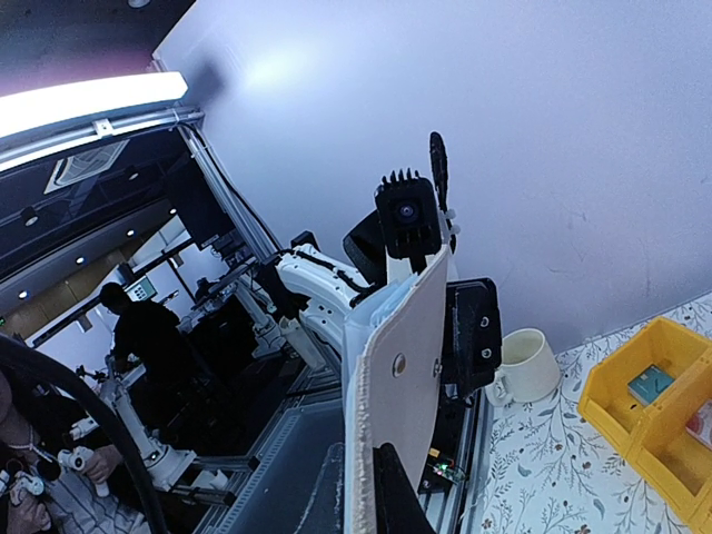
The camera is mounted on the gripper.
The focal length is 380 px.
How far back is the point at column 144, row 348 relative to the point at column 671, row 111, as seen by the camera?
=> approximately 83.2 inches
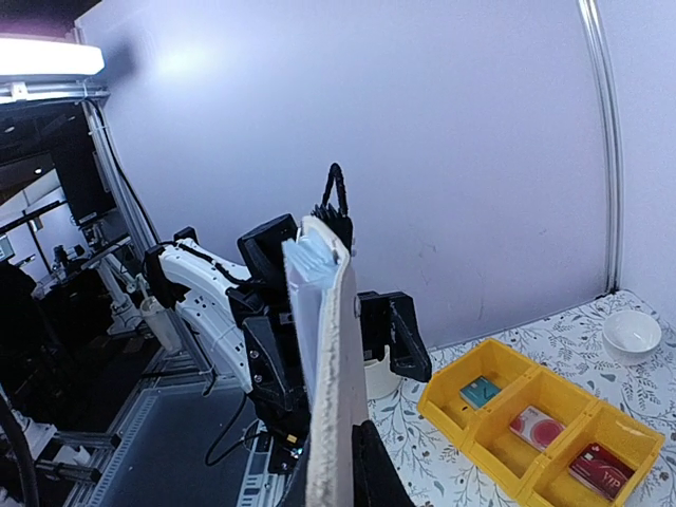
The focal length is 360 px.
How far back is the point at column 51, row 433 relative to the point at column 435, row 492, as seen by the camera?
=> approximately 10.1 inches
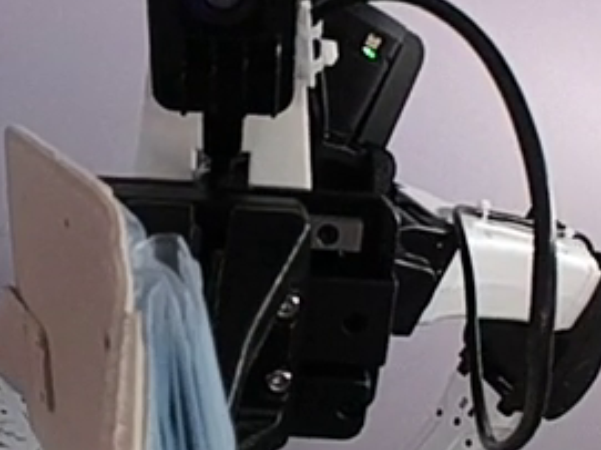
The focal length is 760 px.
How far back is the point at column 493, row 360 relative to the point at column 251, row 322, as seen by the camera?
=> approximately 14.1 inches
